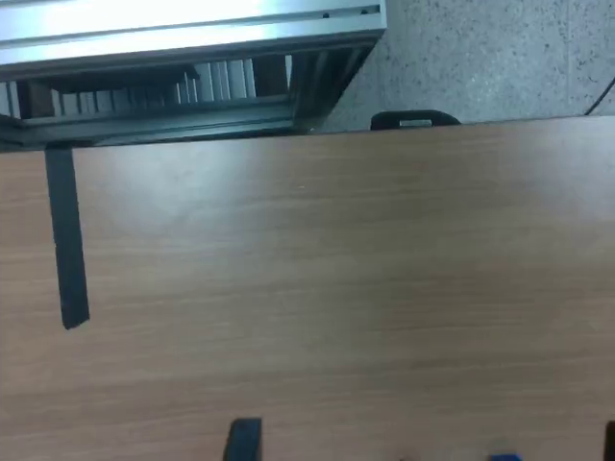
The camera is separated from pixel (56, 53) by 46.6 cm.
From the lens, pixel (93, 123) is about 101.9 cm away.
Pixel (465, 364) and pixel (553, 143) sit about 21.5 cm from each other.
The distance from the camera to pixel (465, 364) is 54.1 cm.
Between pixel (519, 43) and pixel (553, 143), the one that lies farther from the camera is pixel (519, 43).
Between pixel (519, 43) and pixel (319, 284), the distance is 90.9 cm.
